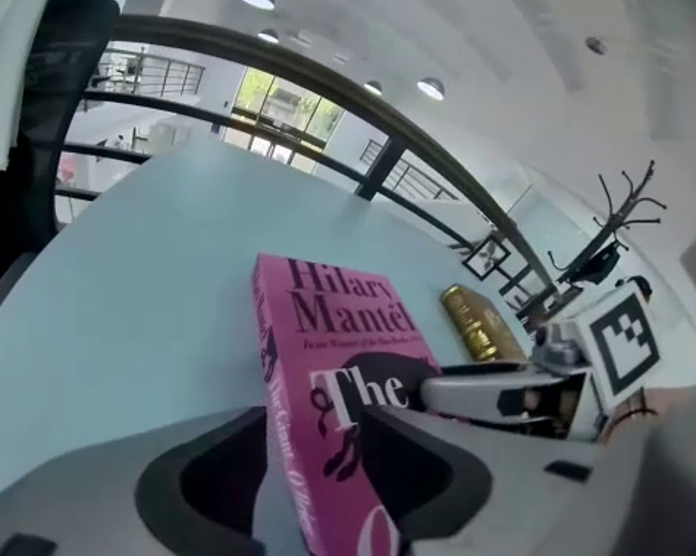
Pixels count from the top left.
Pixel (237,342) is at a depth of fifteen centimetres.
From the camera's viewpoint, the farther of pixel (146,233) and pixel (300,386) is pixel (146,233).
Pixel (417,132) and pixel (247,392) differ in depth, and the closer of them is pixel (247,392).
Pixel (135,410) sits eight centimetres from the camera.
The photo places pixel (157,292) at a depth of thirteen centimetres.
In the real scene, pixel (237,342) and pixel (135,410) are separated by eight centimetres, point to point.
